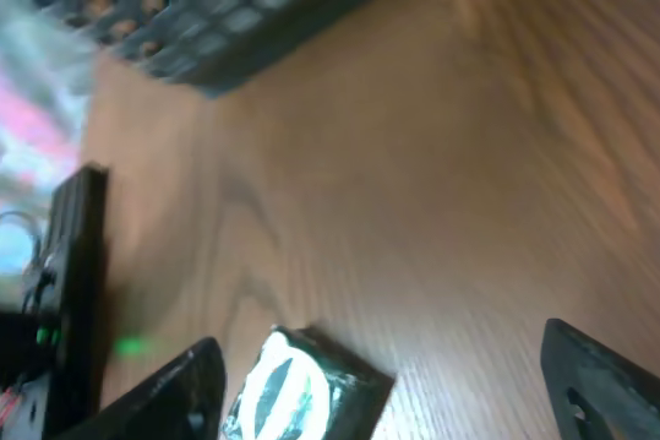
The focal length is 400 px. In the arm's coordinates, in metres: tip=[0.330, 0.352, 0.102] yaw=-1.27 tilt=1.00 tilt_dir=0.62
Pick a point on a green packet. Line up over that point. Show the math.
Green packet: at (314, 396)
Spot straight below the gripper: (476, 399)
Error right in the picture ≈ -0.073 m
Error up in the picture ≈ 0.002 m
Picture right, in the arm's axes = (cos(yaw), sin(yaw)) = (cos(-1.27), sin(-1.27)) = (0.296, -0.955)
Picture up, in the arm's axes = (-sin(yaw), cos(yaw)) = (0.955, 0.296)
Move = error right * picture right + error up * picture up = -0.073 * (0.296, -0.955) + 0.002 * (0.955, 0.296) = (-0.020, 0.070) m
New position = tip + move = (0.330, 0.352) + (-0.020, 0.070) = (0.310, 0.422) m
Distance to move = sqrt((-0.020)^2 + 0.070^2) = 0.073 m
Lined up before moving (within 0.02 m)? 0.073 >= 0.02, so no
